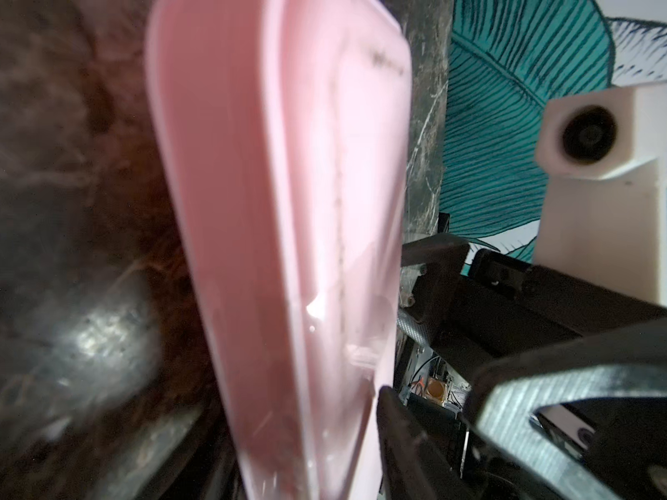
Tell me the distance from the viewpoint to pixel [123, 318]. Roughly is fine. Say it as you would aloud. six centimetres
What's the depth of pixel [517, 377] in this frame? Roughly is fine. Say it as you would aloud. eight centimetres
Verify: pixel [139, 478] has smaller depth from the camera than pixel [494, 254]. yes
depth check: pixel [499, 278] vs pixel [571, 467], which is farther pixel [499, 278]
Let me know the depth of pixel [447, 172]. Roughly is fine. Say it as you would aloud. forty-five centimetres
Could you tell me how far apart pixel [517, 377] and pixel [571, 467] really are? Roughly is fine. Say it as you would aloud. three centimetres
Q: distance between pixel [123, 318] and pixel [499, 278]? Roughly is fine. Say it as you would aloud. eighteen centimetres
